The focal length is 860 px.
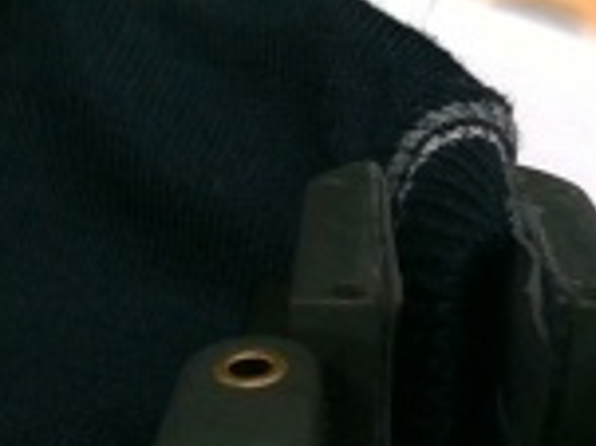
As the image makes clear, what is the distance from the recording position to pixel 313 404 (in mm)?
68

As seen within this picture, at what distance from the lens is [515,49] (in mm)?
280

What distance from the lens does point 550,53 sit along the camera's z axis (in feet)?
0.918

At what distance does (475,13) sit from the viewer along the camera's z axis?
0.291 metres

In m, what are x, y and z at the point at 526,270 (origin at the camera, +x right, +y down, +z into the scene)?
(0.024, 0.005, 0.087)

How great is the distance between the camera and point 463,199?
4.07 inches

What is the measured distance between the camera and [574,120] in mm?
259

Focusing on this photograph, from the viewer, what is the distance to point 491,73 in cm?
27.1

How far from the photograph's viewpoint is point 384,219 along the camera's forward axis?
0.097m

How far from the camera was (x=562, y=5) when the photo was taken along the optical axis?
0.322m
